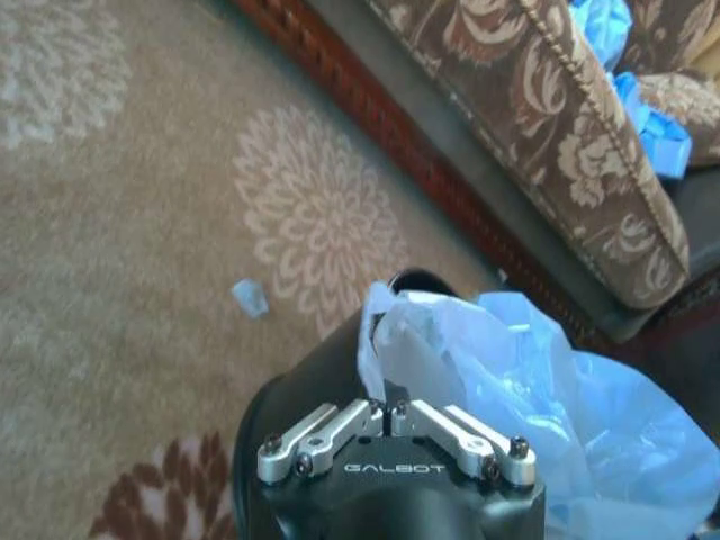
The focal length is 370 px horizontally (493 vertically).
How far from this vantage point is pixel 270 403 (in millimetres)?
473

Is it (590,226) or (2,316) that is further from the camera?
(590,226)

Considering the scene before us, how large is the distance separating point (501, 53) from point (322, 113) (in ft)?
1.330

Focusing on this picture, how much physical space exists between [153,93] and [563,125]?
74.3 cm

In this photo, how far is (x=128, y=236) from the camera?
0.468 metres

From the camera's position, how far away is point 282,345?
0.564m

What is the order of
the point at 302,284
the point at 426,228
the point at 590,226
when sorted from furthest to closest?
the point at 426,228
the point at 590,226
the point at 302,284

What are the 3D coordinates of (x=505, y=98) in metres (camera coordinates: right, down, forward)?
(0.264, -0.247, 0.685)

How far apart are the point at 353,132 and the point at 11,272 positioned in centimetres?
69.9

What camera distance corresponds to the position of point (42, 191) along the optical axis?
420 mm

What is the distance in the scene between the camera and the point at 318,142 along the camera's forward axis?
81.3 cm

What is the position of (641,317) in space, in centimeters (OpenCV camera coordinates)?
(86.7, 10.4, 113.7)

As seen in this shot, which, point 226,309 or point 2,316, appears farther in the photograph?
point 226,309

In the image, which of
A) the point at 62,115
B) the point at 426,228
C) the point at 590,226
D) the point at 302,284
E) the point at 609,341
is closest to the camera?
the point at 62,115

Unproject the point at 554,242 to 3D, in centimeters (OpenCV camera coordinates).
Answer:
(52.7, -6.5, 101.6)

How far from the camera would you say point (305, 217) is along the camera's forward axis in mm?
700

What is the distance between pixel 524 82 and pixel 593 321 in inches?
32.90

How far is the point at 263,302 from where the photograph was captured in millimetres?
569

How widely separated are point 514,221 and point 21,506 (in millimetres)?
993

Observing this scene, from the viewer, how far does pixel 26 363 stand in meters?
0.356

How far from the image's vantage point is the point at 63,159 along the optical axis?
1.471 ft

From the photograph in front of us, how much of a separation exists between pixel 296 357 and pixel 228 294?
0.410 ft

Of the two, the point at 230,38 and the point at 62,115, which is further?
the point at 230,38
